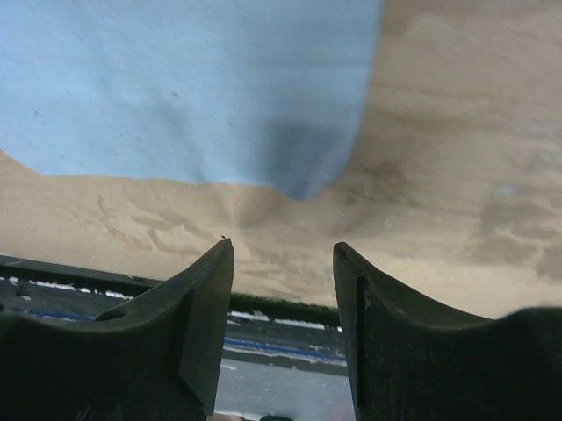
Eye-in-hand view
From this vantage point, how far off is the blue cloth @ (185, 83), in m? 0.100
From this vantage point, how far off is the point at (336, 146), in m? 0.112
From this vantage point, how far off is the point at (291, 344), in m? 0.278
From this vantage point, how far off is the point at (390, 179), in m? 0.122
